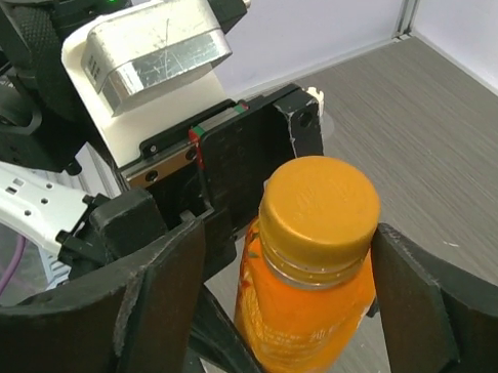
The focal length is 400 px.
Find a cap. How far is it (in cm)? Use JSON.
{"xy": [319, 210], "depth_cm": 12.4}
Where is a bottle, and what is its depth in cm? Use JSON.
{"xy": [305, 295], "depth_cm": 13.7}
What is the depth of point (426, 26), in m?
0.915
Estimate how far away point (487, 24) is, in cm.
78.5
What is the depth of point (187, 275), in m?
0.127
